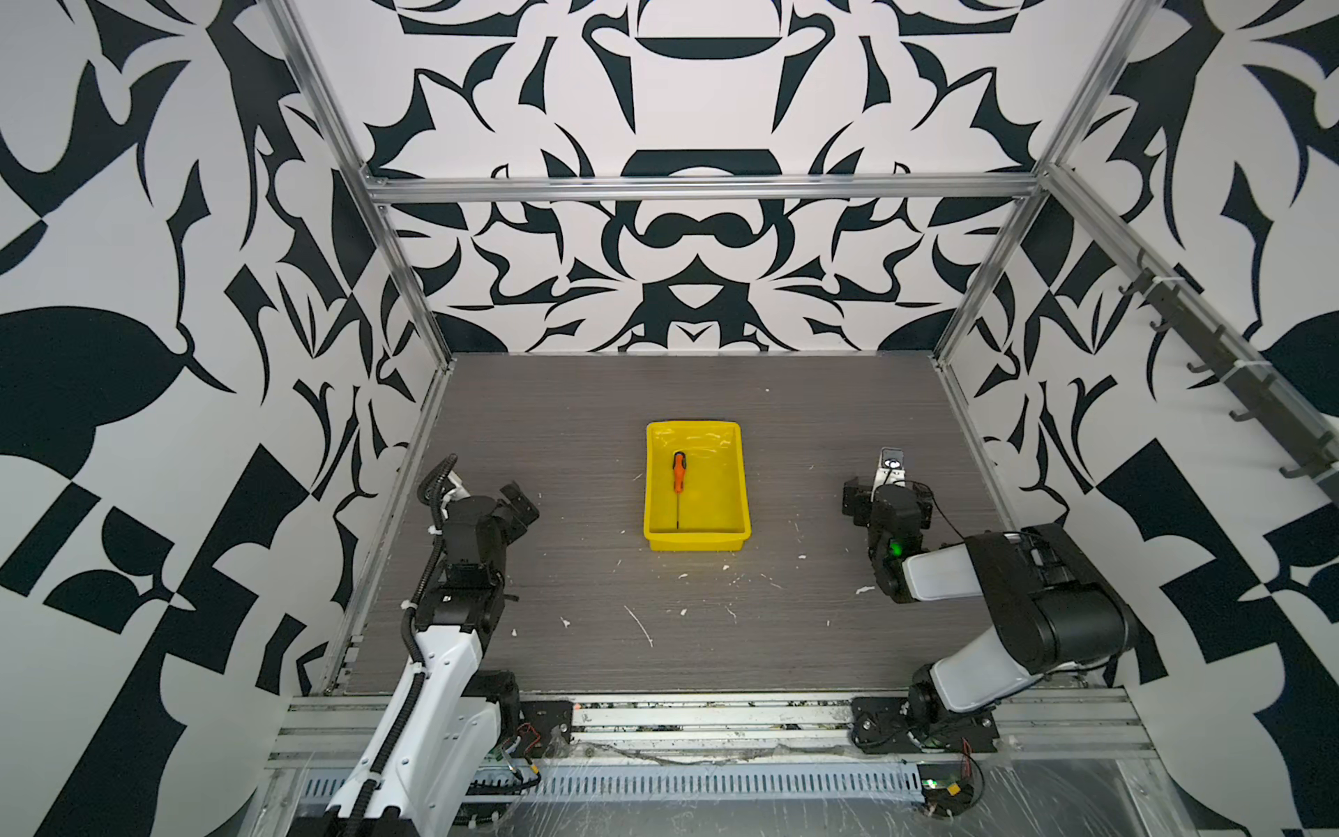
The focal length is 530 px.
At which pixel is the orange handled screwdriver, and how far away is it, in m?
(678, 463), 1.019 m
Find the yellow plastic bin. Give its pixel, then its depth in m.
(695, 494), 0.996 m
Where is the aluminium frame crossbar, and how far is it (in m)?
(372, 187), 0.933 m
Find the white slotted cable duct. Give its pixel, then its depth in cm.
(816, 782), 71.6 cm
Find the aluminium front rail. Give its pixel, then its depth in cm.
(1047, 727), 76.9 cm
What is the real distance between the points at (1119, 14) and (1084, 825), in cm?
111.7
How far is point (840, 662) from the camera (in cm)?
81.7
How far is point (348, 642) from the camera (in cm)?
86.5
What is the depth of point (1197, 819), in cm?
69.2
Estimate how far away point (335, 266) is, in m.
0.899
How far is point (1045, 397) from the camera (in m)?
0.943
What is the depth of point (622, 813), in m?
0.694
